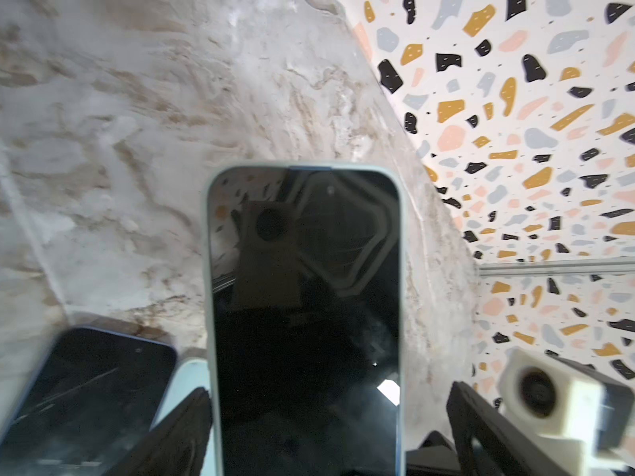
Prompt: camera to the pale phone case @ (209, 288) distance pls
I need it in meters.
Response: About 0.087 meters.

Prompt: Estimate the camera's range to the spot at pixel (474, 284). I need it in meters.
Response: About 0.764 meters.

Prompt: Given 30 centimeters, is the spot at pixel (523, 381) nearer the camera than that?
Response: Yep.

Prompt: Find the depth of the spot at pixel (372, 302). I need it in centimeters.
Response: About 9.7 centimeters.

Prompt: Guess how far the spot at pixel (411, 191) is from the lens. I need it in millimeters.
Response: About 526 millimeters.

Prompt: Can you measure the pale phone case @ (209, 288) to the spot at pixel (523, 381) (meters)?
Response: About 0.160 meters.

